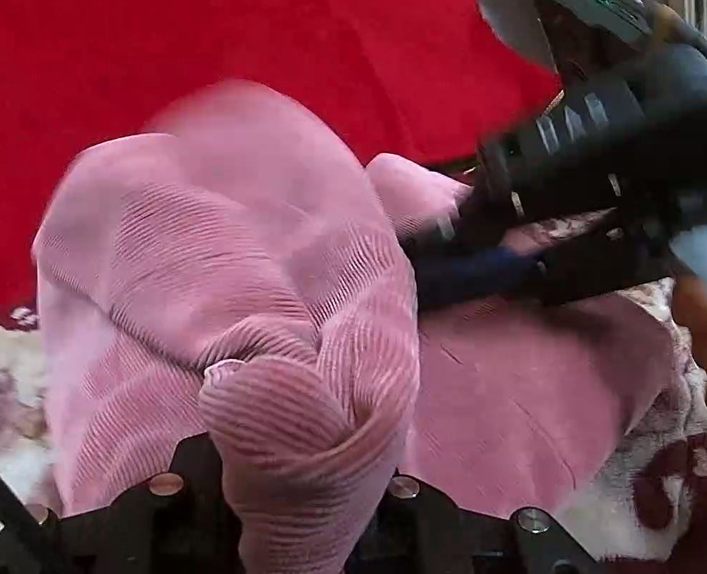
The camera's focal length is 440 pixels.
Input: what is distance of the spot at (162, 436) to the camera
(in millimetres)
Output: 91
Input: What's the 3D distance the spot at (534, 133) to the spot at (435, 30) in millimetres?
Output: 571
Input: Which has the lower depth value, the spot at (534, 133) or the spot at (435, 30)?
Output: spot at (534, 133)
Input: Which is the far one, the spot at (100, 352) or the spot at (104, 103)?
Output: spot at (104, 103)
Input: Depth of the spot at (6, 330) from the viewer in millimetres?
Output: 286
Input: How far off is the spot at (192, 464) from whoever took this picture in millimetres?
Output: 81
